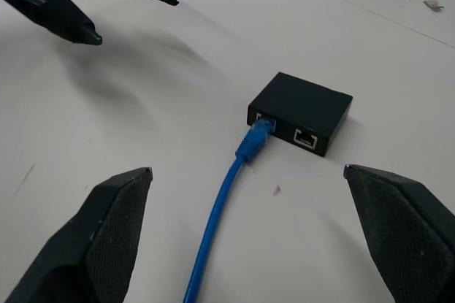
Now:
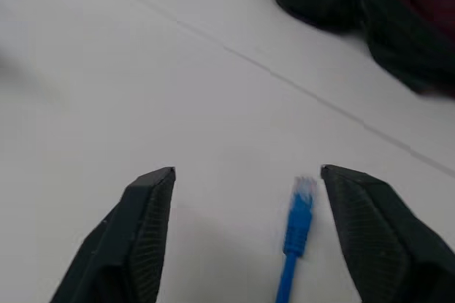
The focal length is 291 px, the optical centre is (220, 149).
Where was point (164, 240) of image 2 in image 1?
on the gripper
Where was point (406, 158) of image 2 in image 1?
out of view
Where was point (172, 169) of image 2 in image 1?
on the gripper
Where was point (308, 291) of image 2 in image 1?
out of view
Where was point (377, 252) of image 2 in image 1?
on the gripper
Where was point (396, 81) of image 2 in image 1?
out of view
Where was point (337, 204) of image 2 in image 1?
on the gripper
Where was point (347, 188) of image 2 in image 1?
on the gripper
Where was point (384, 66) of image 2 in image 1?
out of view
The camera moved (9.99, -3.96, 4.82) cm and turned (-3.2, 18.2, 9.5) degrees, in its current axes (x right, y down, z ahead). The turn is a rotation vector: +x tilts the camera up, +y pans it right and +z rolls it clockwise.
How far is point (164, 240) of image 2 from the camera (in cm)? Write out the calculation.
Match in image 1: it moves with the camera, so can't triangulate
Depth by eye ≈ 8.2 cm
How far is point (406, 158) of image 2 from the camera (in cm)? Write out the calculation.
Match in image 1: out of view, so can't triangulate
Depth by eye ≈ 18.9 cm
